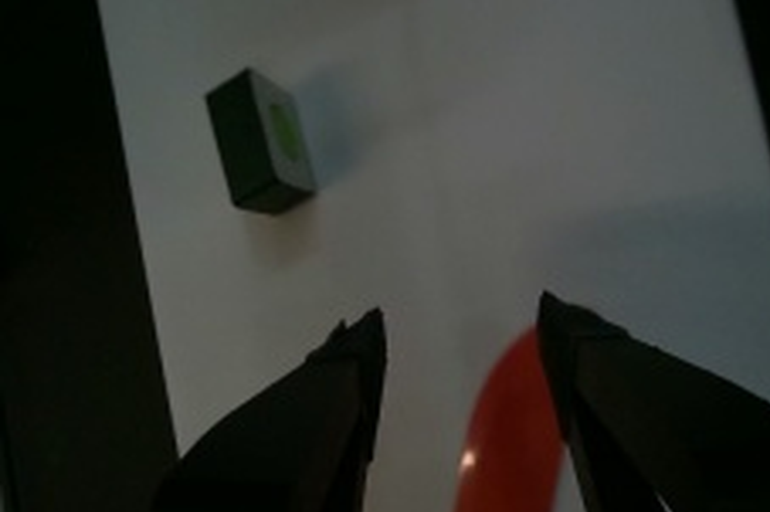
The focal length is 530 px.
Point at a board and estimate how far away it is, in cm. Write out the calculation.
Location: (510, 38)
Edges: (147, 263), (762, 135)
Span in pixels = √((762 - 147)² + (263 - 135)²) = 628 px
Real span ≈ 27.5 cm
Depth = focal length × real span / span in pixels = 530 × 27.5 / 628 = 23.2 cm
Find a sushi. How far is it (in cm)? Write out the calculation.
Location: (262, 133)
Edges: (221, 152), (300, 131)
Span in pixels = √((300 - 221)² + (152 - 131)²) = 82 px
Real span ≈ 3.4 cm
Depth = focal length × real span / span in pixels = 530 × 3.4 / 82 = 22.0 cm
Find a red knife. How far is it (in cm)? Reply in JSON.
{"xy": [503, 500], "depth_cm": 22.0}
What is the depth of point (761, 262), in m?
0.201
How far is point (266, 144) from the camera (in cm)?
21.5
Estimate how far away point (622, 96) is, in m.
0.213
